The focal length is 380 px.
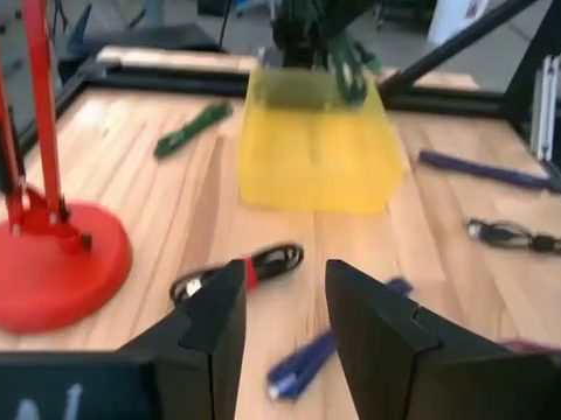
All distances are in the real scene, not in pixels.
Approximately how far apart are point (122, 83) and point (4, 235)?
1.258ft

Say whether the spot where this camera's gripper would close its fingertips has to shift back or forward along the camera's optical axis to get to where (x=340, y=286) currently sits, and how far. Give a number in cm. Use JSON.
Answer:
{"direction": "back", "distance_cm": 1.8}

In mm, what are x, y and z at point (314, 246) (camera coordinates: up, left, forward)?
(-40, -36, 415)

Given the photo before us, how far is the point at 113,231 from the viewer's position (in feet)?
1.22

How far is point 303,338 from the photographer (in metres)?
0.33

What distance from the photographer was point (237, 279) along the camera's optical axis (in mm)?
89

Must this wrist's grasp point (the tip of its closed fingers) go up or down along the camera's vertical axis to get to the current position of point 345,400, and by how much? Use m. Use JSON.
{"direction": "down", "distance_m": 0.130}

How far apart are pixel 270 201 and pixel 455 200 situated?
0.24 m

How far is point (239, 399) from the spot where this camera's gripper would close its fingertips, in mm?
223

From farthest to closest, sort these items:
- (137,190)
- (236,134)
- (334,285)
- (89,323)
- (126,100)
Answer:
(126,100) → (236,134) → (137,190) → (89,323) → (334,285)

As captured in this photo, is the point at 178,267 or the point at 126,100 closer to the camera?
the point at 178,267

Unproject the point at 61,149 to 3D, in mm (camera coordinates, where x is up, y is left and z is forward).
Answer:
(84, 305, 504)

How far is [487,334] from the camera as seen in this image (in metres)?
0.36

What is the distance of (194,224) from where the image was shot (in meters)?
0.42

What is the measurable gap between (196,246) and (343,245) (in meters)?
0.16

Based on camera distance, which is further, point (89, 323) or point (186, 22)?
point (186, 22)

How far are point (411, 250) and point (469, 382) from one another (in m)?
0.40

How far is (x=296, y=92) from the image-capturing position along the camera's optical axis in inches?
24.56

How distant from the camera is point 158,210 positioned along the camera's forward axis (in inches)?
17.10

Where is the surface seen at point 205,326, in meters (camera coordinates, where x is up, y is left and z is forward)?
(-0.021, 0.013, 0.066)

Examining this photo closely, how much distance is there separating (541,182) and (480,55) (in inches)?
128.50

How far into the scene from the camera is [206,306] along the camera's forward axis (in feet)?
0.24

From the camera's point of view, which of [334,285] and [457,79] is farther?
[457,79]

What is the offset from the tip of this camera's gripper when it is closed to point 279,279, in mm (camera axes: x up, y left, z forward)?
(-49, 4, 268)

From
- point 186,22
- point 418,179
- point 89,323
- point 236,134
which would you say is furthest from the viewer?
point 186,22

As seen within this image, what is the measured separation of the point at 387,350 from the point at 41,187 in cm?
49.2

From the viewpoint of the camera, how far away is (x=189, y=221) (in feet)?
1.40
